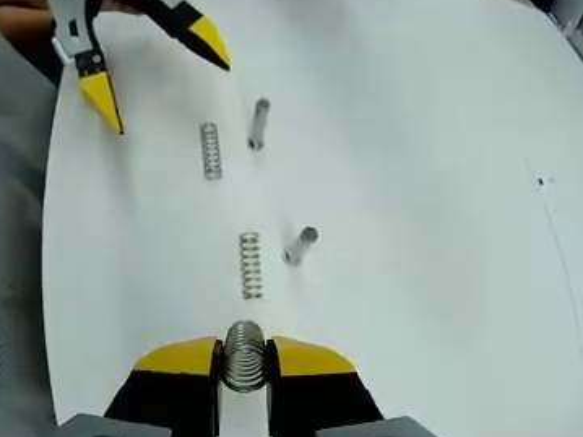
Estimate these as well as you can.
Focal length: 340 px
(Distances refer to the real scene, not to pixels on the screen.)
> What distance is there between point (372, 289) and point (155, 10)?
The distance is about 0.297 metres.
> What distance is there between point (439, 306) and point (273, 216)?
The distance is about 0.176 metres.
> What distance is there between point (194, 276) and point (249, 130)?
The distance is about 0.149 metres.
